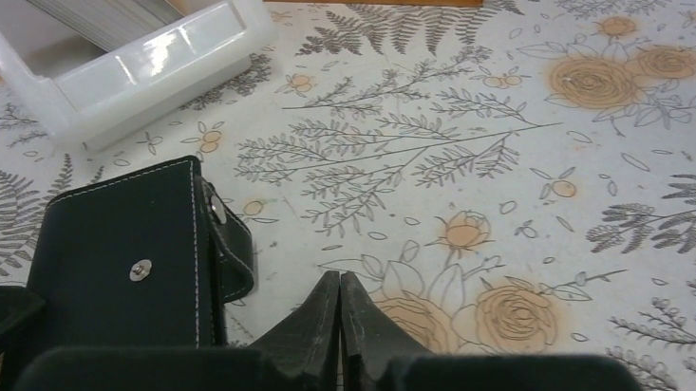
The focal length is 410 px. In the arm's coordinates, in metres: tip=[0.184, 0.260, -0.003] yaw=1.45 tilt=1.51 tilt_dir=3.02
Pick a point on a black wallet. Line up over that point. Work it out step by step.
Black wallet: at (143, 256)
Where the gripper would land: (340, 287)
Offset right in the image ≈ -0.067 m
Offset up in the image ≈ 0.004 m
Image right, in the arm's axes = (cos(yaw), sin(yaw)) = (cos(1.45), sin(1.45)) = (0.121, 0.993)
Image up, in the arm's axes = (-sin(yaw), cos(yaw)) = (-0.993, 0.121)
Move = offset right * image right + offset up * image up = -0.067 * (0.121, 0.993) + 0.004 * (-0.993, 0.121) = (-0.012, -0.066) m
New position = tip + move = (0.184, 0.260) + (-0.012, -0.066) = (0.172, 0.194) m
Length of the move = sqrt((-0.012)^2 + (-0.066)^2) = 0.067 m
Already lined up (within 0.02 m)? 0.067 >= 0.02, so no
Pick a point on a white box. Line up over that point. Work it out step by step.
White box: at (96, 94)
Where the gripper would land: (340, 287)
Offset right in the image ≈ -0.107 m
Offset up in the image ≈ 0.083 m
Image right, in the arm's axes = (cos(yaw), sin(yaw)) = (cos(1.45), sin(1.45)) = (0.121, 0.993)
Image up, in the arm's axes = (-sin(yaw), cos(yaw)) = (-0.993, 0.121)
Move = offset right * image right + offset up * image up = -0.107 * (0.121, 0.993) + 0.083 * (-0.993, 0.121) = (-0.095, -0.096) m
New position = tip + move = (0.184, 0.260) + (-0.095, -0.096) = (0.089, 0.164) m
Length of the move = sqrt((-0.095)^2 + (-0.096)^2) = 0.135 m
Already lined up (within 0.02 m)? 0.135 >= 0.02, so no
